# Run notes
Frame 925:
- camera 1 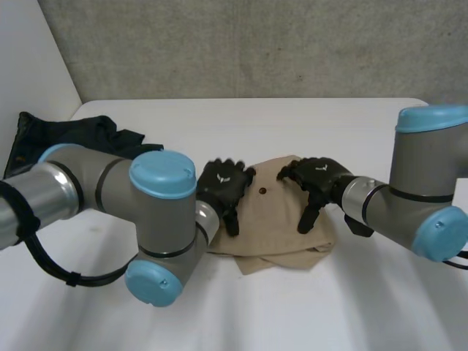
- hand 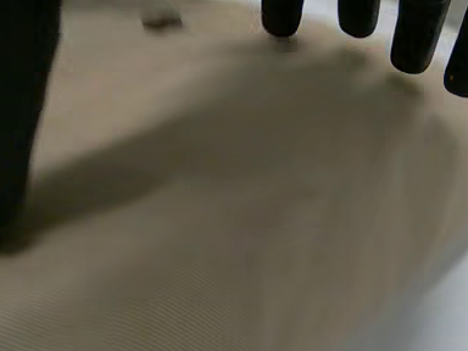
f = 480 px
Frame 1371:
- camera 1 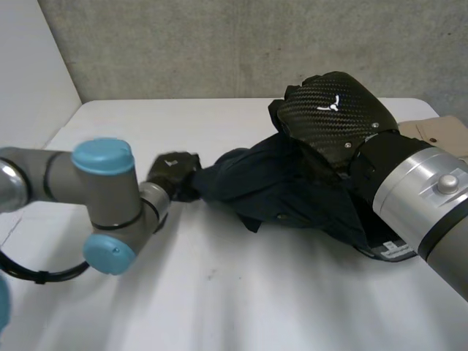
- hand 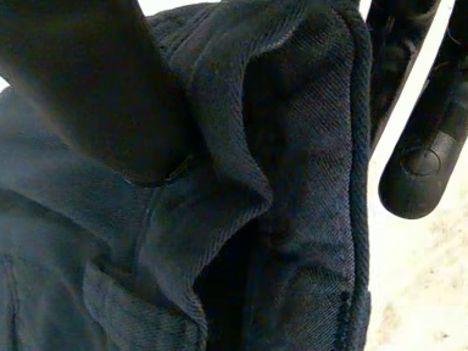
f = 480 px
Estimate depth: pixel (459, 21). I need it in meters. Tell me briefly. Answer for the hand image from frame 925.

0.600 m.

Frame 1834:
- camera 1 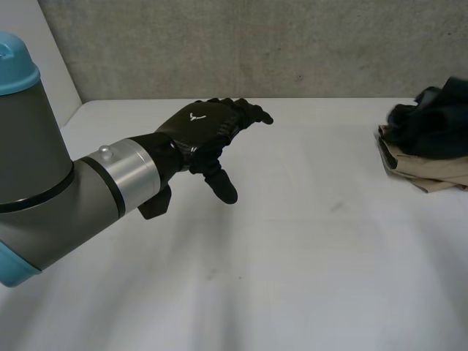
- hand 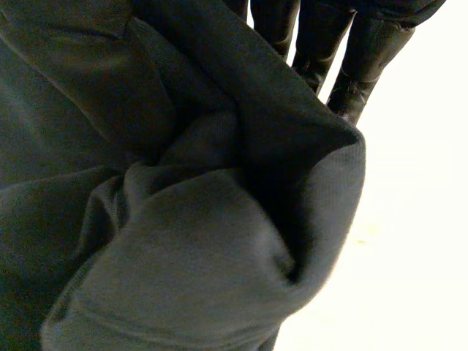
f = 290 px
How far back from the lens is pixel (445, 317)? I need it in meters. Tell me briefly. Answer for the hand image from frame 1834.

Roughly 0.438 m from the viewpoint.

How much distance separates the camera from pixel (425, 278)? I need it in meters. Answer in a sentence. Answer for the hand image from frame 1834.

Its depth is about 0.444 m.

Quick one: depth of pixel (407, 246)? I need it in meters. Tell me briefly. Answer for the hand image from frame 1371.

0.722 m, roughly.

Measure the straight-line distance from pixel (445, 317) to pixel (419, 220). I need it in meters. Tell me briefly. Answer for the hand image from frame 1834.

Estimated: 0.152 m.

